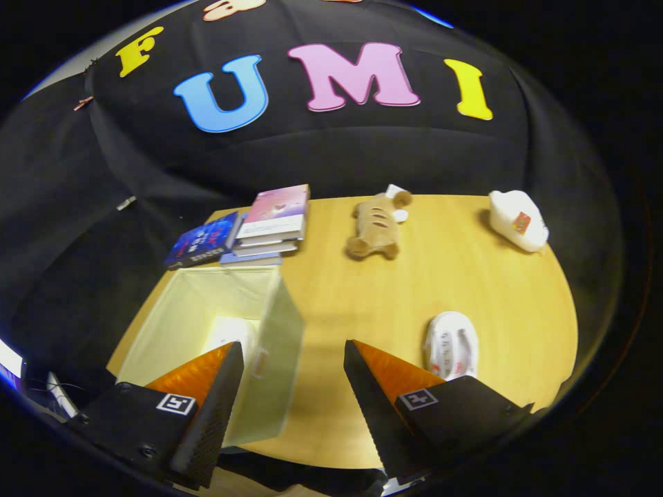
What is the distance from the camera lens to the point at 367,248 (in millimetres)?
474

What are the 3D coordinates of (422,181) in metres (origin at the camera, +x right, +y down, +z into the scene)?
(0.327, -0.269, 0.725)

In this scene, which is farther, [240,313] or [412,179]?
[412,179]

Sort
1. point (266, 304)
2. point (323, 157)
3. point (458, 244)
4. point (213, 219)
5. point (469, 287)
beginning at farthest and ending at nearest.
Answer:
point (213, 219), point (323, 157), point (458, 244), point (469, 287), point (266, 304)

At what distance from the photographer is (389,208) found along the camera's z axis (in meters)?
0.55

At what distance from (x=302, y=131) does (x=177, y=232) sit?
2.613ft

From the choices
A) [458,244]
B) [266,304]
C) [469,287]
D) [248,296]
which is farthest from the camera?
[458,244]

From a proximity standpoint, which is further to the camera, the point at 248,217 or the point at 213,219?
the point at 213,219

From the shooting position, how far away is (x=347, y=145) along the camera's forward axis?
0.66 m

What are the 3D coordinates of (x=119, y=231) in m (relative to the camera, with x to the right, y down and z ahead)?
(-0.939, -0.104, 0.683)

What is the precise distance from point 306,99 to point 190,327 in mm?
754

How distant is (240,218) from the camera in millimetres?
641

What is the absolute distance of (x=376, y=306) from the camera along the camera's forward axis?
40.4 cm

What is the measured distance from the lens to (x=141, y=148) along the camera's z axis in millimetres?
630

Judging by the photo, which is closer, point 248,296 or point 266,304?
point 266,304

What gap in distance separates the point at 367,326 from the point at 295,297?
16.3 centimetres

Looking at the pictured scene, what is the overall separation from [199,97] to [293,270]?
75.0 cm

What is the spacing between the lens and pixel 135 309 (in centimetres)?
71.4

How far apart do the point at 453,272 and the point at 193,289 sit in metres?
0.52

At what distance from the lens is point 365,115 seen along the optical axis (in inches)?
22.89

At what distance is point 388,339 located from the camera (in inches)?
13.71

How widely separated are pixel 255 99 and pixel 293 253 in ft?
1.91

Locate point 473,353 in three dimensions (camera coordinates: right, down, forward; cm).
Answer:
(21.5, 16.6, 24.7)
